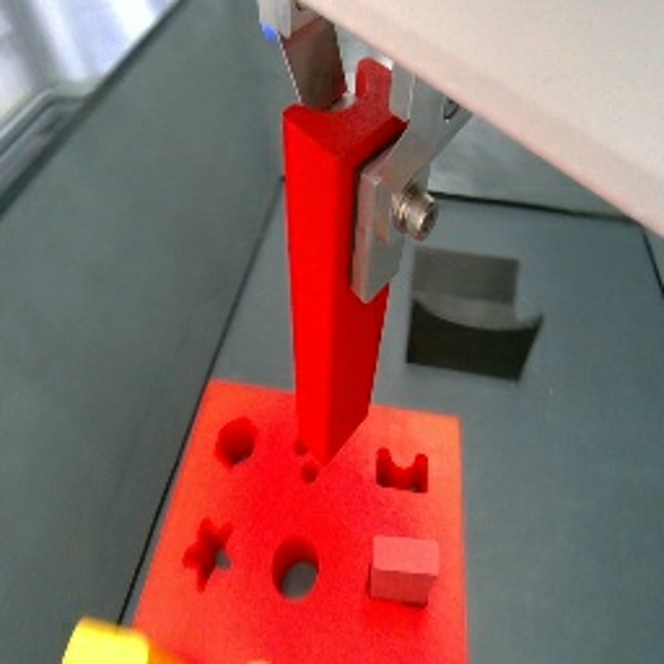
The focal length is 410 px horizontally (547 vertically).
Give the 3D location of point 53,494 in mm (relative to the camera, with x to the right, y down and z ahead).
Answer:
(-212, 94, 315)

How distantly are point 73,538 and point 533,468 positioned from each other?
0.400m

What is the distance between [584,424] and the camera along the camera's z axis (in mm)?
398

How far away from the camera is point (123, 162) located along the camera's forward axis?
0.426 metres

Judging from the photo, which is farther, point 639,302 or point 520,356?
point 639,302

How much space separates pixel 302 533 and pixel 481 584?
6.05 inches

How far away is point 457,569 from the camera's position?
0.293 meters

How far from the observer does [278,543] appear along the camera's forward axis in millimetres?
309

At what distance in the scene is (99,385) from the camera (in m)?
0.359

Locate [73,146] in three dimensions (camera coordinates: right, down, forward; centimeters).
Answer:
(-24.4, -13.8, 39.2)

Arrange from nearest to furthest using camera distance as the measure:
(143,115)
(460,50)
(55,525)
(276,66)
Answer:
(460,50)
(55,525)
(143,115)
(276,66)

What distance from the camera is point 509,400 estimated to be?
416 mm

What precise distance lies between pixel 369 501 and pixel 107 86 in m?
0.430

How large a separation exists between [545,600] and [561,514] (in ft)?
0.201

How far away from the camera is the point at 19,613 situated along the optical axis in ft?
0.934

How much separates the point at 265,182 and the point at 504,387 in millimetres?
378

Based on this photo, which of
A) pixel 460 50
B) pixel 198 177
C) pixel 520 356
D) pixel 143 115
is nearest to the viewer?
pixel 460 50

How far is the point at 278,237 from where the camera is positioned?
557 millimetres

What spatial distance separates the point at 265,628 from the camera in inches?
11.03

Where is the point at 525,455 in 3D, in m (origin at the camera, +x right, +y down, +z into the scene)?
(0.192, 0.086, 0.386)

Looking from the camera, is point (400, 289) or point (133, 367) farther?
point (400, 289)

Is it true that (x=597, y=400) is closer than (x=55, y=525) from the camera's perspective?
No

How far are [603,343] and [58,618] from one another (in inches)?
21.56
